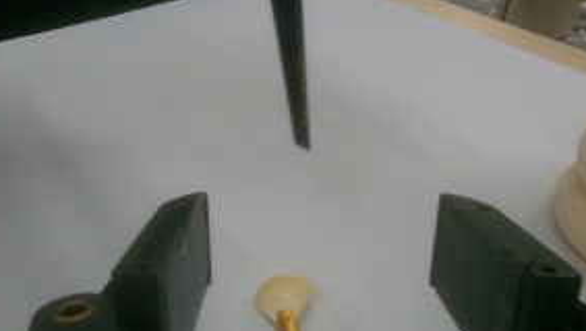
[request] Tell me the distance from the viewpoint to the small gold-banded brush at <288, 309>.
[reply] About 21.3 centimeters.
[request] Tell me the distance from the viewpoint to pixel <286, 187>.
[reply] About 29.3 centimeters.
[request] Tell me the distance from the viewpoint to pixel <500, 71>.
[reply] About 41.6 centimeters.
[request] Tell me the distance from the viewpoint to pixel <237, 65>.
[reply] About 42.2 centimeters.
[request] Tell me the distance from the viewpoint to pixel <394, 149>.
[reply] About 32.5 centimeters.
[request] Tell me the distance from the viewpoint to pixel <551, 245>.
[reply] About 25.5 centimeters.
